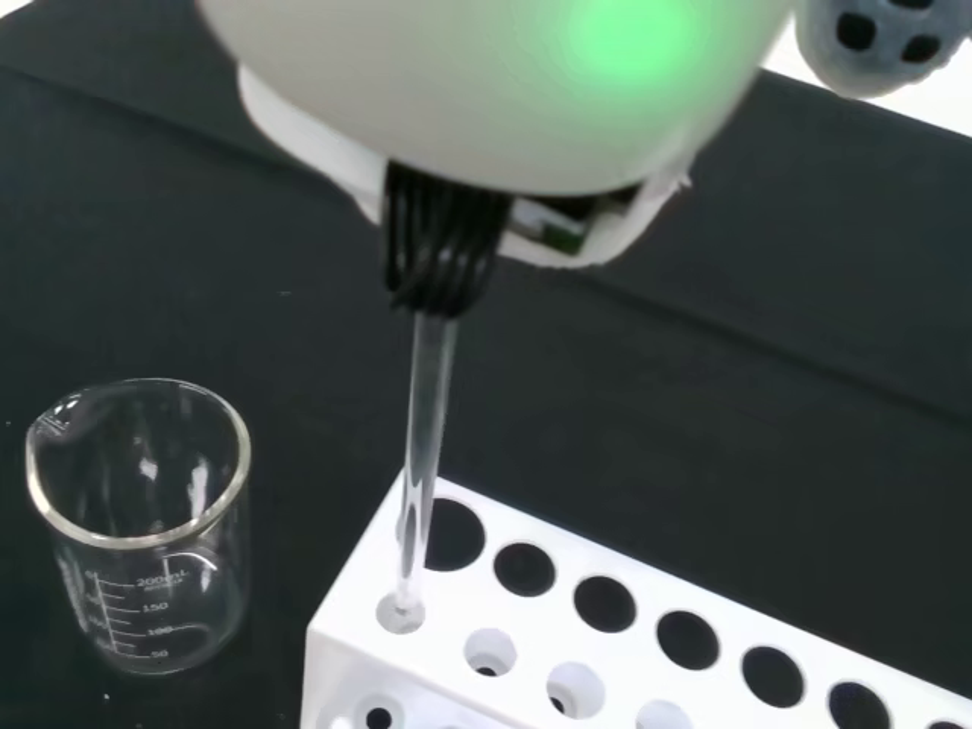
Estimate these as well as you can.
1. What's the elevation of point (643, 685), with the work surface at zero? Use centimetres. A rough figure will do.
9 cm
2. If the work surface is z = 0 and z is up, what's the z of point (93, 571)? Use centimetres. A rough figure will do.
7 cm
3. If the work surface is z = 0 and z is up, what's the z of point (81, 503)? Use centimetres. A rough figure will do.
6 cm
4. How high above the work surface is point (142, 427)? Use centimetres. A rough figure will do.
8 cm
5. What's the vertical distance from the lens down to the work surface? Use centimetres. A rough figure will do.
35 cm
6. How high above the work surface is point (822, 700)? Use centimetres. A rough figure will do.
9 cm
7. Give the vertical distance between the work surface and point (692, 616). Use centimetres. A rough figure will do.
8 cm
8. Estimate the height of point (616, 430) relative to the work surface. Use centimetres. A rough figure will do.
0 cm
